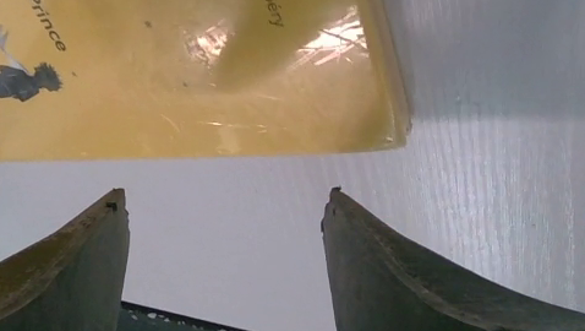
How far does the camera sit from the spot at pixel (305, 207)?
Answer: ~19.9 centimetres.
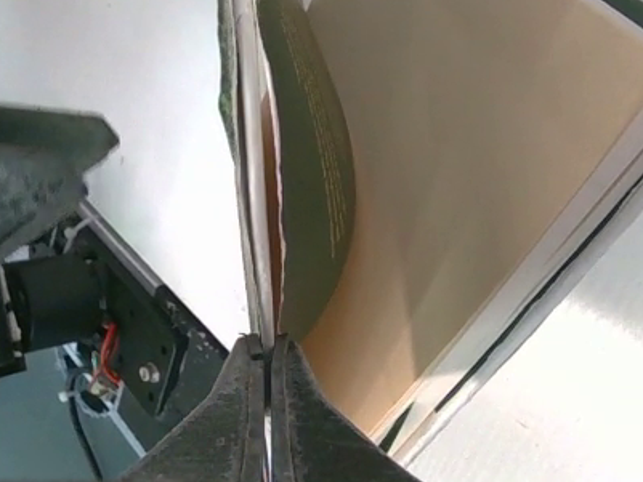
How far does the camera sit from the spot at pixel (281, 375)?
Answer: ~11.7 centimetres.
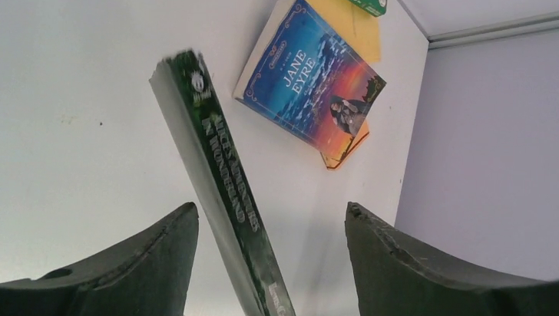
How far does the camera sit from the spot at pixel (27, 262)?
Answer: ~28.7 centimetres.
